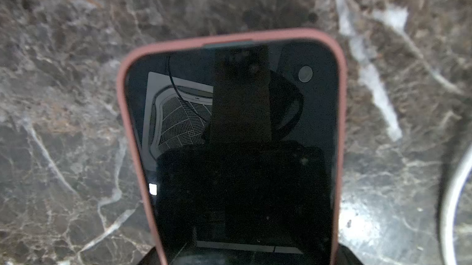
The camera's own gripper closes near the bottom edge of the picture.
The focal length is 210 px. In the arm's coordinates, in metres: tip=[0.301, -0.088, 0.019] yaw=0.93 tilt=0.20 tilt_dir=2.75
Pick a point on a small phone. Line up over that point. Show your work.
Small phone: at (240, 149)
Going straight down, the gripper lands at: (249, 254)
Gap right in the image ≈ -0.004 m
Gap up in the image ≈ 0.047 m
Image right, in the arm's axes = (cos(yaw), sin(yaw)) = (cos(0.93), sin(0.93)) = (0.598, 0.802)
Image up, in the arm's axes = (-sin(yaw), cos(yaw)) = (-0.802, 0.598)
Move = gap right · image right + gap up · image up = -0.004 · (0.598, 0.802) + 0.047 · (-0.802, 0.598) = (-0.040, 0.025) m
Target = tip + move = (0.301, -0.088) + (-0.040, 0.025) = (0.261, -0.063) m
Length of the move = √((-0.040)² + 0.025²) = 0.047 m
Already lined up (within 0.02 m)? 0.047 ≥ 0.02, so no
